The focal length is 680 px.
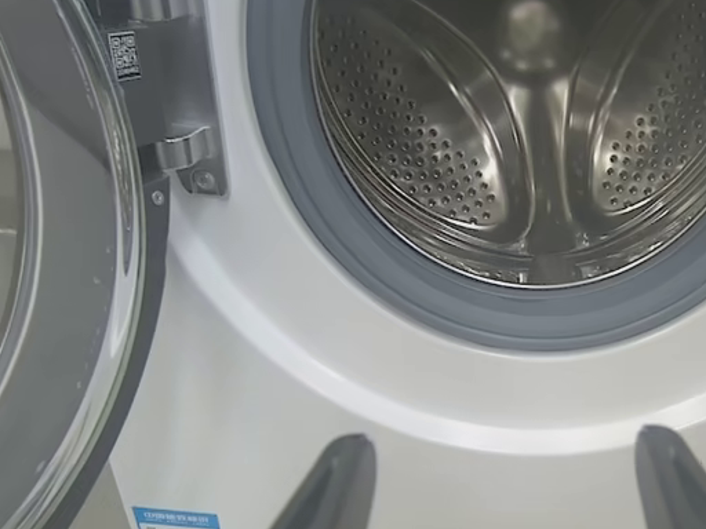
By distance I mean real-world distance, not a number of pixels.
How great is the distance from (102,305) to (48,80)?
0.080 m

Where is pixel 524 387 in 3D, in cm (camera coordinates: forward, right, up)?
(47.0, 12.1, -8.8)

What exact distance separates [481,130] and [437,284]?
0.271 m

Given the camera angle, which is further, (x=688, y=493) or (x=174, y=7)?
(x=174, y=7)

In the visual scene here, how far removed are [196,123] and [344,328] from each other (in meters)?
0.152

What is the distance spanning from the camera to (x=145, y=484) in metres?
0.544

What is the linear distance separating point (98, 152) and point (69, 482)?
4.67 inches

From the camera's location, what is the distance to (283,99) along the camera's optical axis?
1.393 ft

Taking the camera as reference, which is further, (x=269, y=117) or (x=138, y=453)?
(x=138, y=453)

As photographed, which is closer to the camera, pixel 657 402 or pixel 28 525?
pixel 28 525

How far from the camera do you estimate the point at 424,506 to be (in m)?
0.508

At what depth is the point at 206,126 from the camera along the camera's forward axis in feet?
1.424

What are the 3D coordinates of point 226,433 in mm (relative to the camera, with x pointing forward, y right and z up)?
(508, -89, -122)

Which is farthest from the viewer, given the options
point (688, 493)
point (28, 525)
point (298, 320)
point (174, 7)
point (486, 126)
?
point (486, 126)

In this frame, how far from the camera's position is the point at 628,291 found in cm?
43.6

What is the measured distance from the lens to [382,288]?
1.507 feet

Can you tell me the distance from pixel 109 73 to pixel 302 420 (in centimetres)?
29.2

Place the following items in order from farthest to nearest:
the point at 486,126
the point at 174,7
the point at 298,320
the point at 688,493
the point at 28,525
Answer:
the point at 486,126
the point at 298,320
the point at 174,7
the point at 28,525
the point at 688,493

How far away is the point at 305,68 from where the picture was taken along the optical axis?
0.416 metres

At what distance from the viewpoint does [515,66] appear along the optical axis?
0.696m

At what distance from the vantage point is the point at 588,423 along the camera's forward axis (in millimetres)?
469

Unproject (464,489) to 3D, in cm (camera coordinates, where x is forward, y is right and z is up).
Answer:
(49.4, 8.0, -17.0)
